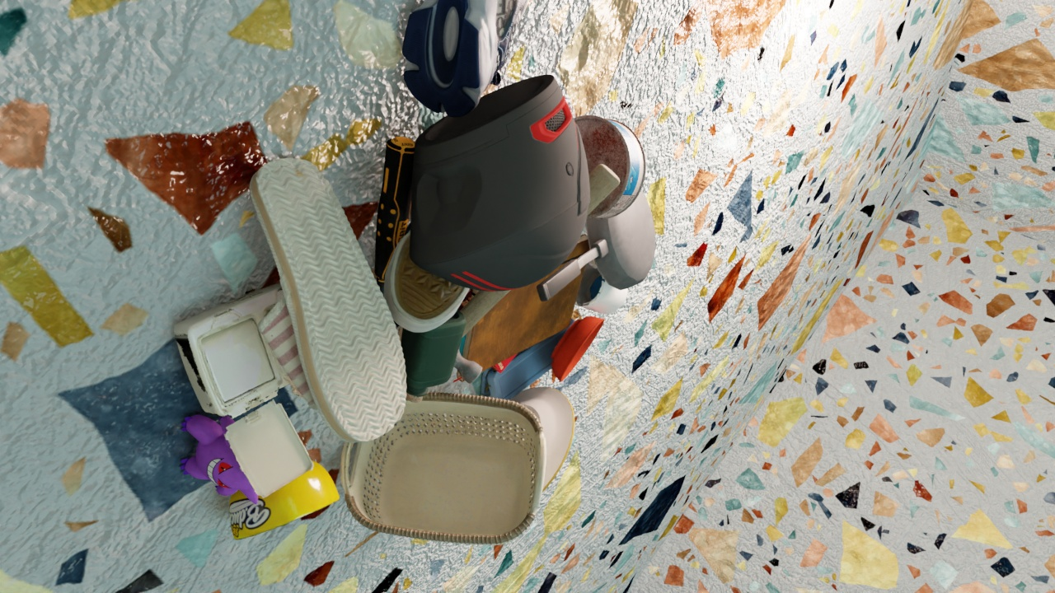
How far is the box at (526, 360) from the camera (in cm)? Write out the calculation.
Edge pixels: (475, 384), (562, 337)
Physical size across the line of sight ~ 15.8 cm
Size in the image = sqrt((562 - 475)**2 + (384 - 337)**2) = 99 px
Focal length ~ 760 px
Depth = focal length * physical size / size in the image = 760 * 15.8 / 99 = 121.3 cm
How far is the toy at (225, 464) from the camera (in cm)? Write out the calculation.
Edge pixels: (186, 417), (256, 503)
Physical size across the line of sight ~ 11.1 cm
Size in the image = sqrt((256 - 186)**2 + (503 - 417)**2) = 111 px
Depth = focal length * physical size / size in the image = 760 * 11.1 / 111 = 76.0 cm
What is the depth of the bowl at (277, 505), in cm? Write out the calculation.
Edge pixels: (230, 522), (333, 480)
Physical size across the line of sight ~ 12.4 cm
Size in the image = sqrt((333 - 230)**2 + (522 - 480)**2) = 111 px
Depth = focal length * physical size / size in the image = 760 * 12.4 / 111 = 84.9 cm
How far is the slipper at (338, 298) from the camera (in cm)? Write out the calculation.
Edge pixels: (290, 156), (374, 440)
Physical size across the line of sight ~ 26.7 cm
Size in the image = sqrt((374 - 290)**2 + (440 - 156)**2) = 296 px
Depth = focal length * physical size / size in the image = 760 * 26.7 / 296 = 68.6 cm
